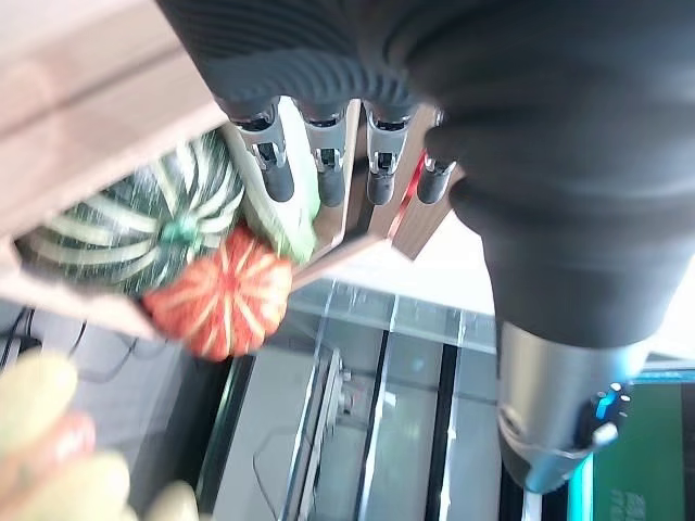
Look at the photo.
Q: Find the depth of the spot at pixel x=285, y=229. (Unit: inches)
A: 18.7
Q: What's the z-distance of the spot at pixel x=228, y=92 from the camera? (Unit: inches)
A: 3.3
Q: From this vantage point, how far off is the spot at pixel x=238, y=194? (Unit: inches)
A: 15.5
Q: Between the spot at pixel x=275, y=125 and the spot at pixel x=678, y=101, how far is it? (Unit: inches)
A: 4.1
